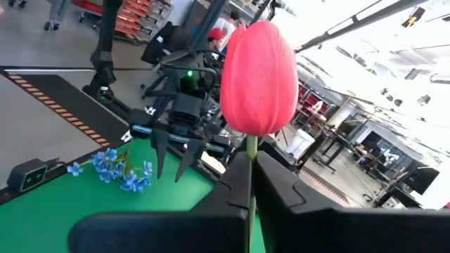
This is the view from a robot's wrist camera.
Question: Can you estimate how wide the red tulip bud actually is? Roughly is fine.
Answer: Looks like 3 cm.

Question: Tell me how long the red tulip bud is, end to end. Roughly is fine.
Answer: 4 cm.

